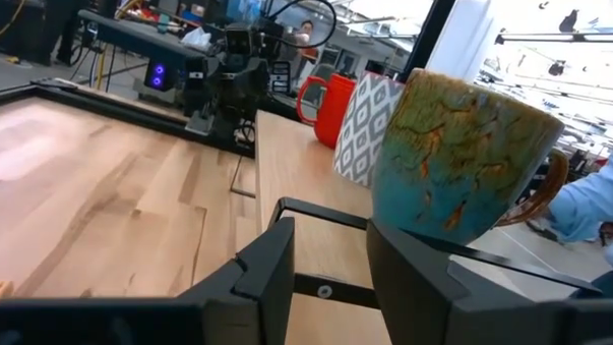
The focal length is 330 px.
Query: What's the depth to the spot at <7, 127>? Answer in mm. Digits only.
Result: 479
Query: From the camera's point of view, is the spot at <7, 141> or the spot at <55, 291> farther away?
Result: spot at <7, 141>
Query: How far are the spot at <282, 264> and the spot at <55, 291> from each other? Answer in mm. Digits only.
Result: 287
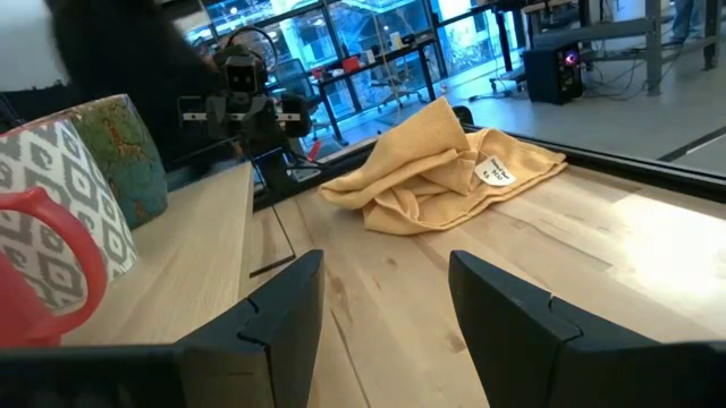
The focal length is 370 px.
Query: What's the depth to the spot at <604, 187>? Answer in mm. Digits only.
Result: 415
Query: From the camera's point of view, is the spot at <408, 314> or the spot at <448, 161> farther away?
Result: spot at <448, 161>
Query: How far are the spot at <613, 49> and the spot at <448, 161> from each other? Answer in mm. Digits only.
Result: 3643
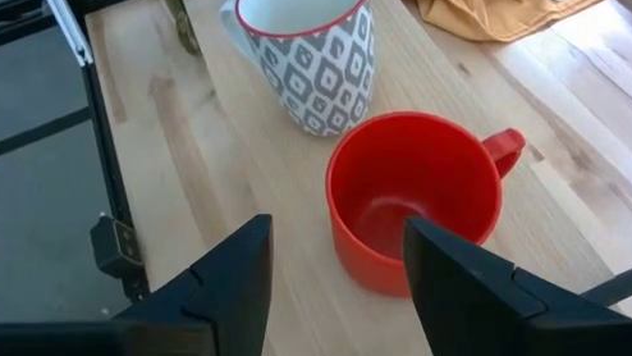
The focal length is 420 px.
Query: What's the depth to the spot at <65, 283>? Answer in mm. Digits only.
Result: 1301
Query: From the camera's point of view, is the spot at <110, 86> or the spot at <19, 264> farther away?
Result: spot at <19, 264>
Query: How far are the spot at <230, 245> and the spot at <361, 8> from each other? Answer in mm. Digits only.
Result: 197
